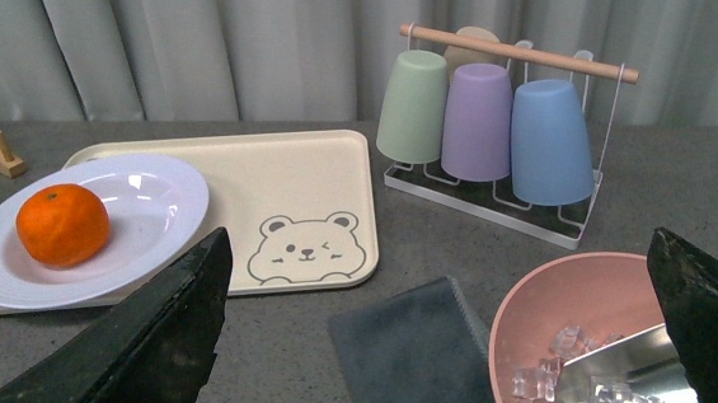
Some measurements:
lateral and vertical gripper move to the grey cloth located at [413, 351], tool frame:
Right 0.5 in, down 11.3 in.
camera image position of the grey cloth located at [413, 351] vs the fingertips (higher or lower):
Lower.
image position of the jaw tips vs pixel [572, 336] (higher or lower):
Higher.
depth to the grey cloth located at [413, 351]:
15.9 in.
